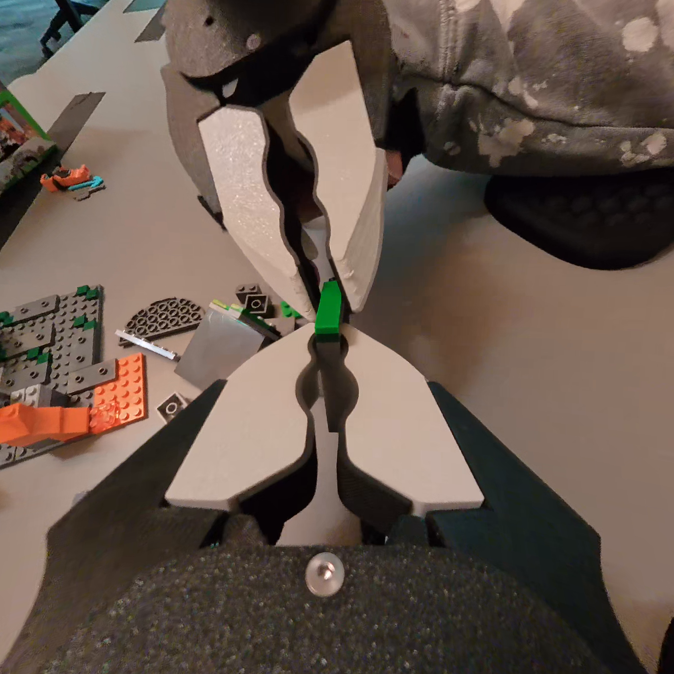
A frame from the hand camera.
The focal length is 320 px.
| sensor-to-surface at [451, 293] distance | 22.7 centimetres |
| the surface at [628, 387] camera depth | 18.3 centimetres |
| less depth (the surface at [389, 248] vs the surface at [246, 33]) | the surface at [246, 33] |
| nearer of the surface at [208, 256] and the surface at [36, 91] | the surface at [208, 256] |
